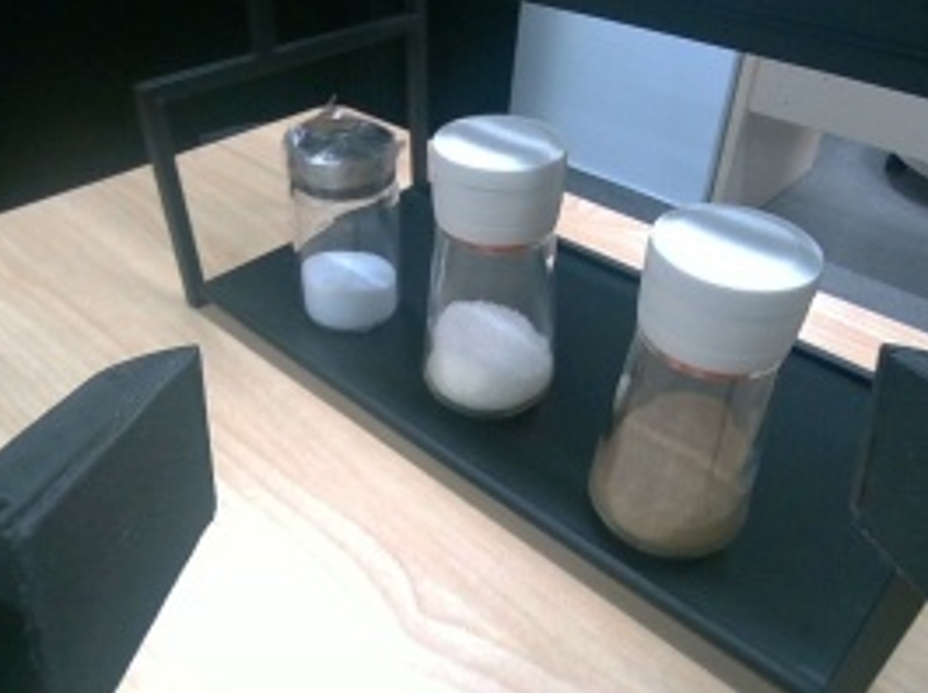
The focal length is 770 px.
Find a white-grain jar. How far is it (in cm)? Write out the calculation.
Position in the image: (492, 267)
Endpoints: (433, 264), (556, 267)
Span in the image = √((556 − 433)² + (267 − 264)²) = 123 px
Real span ≈ 5.7 cm
Depth = focal length × real span ÷ span in the image = 770 × 5.7 ÷ 123 = 35.7 cm
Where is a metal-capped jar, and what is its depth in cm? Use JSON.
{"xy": [344, 225], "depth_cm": 41.3}
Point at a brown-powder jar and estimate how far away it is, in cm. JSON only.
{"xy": [698, 383], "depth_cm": 27.3}
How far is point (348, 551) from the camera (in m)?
0.35
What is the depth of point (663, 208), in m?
1.90
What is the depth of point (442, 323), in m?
0.37
